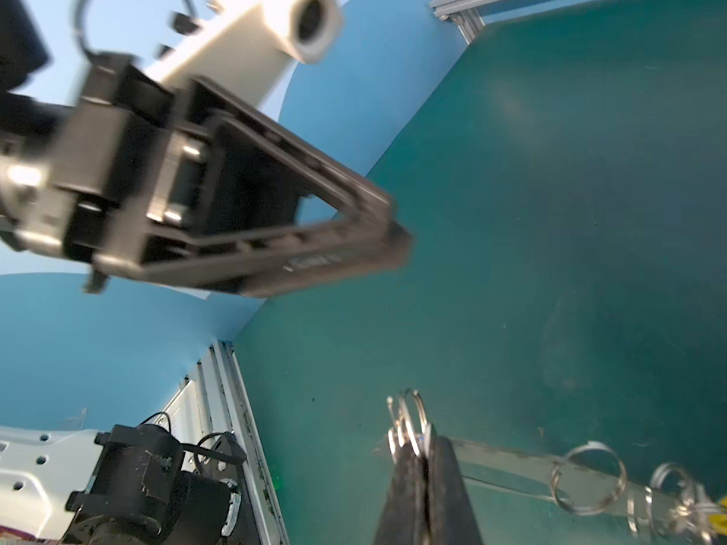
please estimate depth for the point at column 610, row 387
10.5 in
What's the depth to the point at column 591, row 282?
12.3 in
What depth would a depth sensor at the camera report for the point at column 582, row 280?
12.5 in
